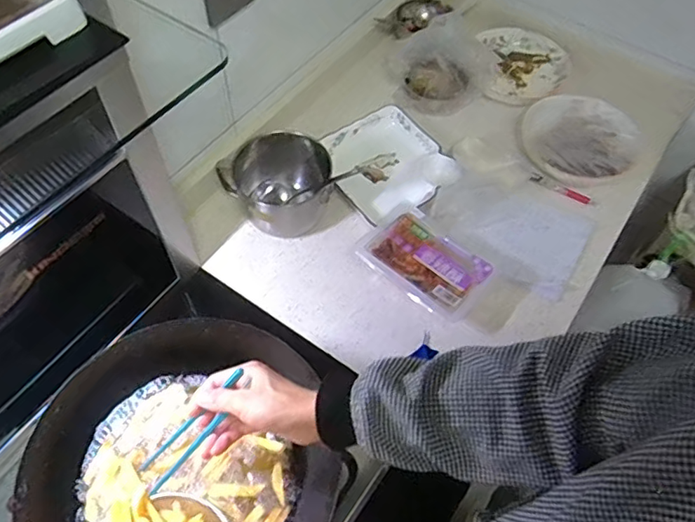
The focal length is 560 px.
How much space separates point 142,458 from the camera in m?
0.630

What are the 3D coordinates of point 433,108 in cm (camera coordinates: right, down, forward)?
(15.6, -27.8, 102.4)

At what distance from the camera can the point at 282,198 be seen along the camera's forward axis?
2.974 feet

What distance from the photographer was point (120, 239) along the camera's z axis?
2.745 feet

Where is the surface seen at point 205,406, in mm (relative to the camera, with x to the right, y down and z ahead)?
(-136, 139, 538)

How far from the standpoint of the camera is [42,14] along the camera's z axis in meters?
0.404

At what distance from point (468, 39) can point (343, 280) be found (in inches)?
18.86

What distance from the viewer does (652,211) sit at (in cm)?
119.3

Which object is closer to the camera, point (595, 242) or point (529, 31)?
point (595, 242)

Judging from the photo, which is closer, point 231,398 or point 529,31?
point 231,398

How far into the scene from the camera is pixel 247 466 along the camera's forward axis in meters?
0.638

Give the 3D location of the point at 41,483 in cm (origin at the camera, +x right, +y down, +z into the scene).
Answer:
(-31.1, 22.5, 57.0)

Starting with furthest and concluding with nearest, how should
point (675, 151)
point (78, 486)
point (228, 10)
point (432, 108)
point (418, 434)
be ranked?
1. point (675, 151)
2. point (432, 108)
3. point (228, 10)
4. point (78, 486)
5. point (418, 434)

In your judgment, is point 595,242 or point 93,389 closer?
point 93,389

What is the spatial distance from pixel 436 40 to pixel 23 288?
0.753 metres

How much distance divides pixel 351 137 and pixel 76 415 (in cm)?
59.4

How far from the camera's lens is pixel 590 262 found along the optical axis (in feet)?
2.829

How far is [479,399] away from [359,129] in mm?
605

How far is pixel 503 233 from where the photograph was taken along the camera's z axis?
2.878 feet

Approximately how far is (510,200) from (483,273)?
167 millimetres

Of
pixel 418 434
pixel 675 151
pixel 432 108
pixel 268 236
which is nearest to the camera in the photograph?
pixel 418 434

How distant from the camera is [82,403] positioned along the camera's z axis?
0.618 metres

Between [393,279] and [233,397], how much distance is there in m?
0.352
